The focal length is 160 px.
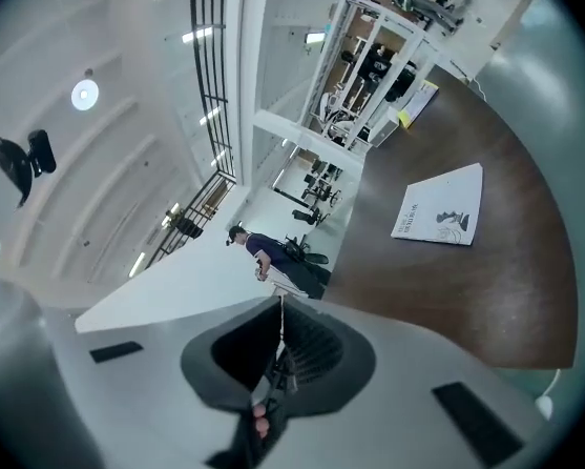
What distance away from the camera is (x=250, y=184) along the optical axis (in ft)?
15.044

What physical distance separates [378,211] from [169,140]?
6.032 meters

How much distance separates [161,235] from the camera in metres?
5.103

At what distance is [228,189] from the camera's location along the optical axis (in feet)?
15.602

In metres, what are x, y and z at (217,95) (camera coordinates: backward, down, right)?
(-2.297, -2.787, -1.481)

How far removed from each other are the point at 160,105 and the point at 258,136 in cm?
303.1

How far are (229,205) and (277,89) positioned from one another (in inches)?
135.43

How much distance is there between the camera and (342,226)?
3.602 m

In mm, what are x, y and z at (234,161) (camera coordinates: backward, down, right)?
(-3694, -1890, -1496)

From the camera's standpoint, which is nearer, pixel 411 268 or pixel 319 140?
pixel 411 268

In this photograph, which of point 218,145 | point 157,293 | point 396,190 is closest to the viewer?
point 396,190

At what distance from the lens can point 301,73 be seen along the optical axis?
338.2 centimetres

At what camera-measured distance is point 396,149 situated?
0.681m

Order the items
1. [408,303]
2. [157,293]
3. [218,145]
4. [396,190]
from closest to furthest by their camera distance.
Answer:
1. [408,303]
2. [396,190]
3. [157,293]
4. [218,145]

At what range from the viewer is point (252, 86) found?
1.841 metres

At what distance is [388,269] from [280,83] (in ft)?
15.197

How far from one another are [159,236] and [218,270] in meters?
4.907

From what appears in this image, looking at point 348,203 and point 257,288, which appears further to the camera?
point 348,203

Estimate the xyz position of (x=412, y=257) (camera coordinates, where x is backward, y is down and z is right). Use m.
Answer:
(-0.380, 0.067, 0.326)

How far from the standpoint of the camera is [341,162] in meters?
2.587

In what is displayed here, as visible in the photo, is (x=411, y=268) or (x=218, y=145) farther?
(x=218, y=145)

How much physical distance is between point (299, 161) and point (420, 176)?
6.801 m

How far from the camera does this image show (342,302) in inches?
23.53
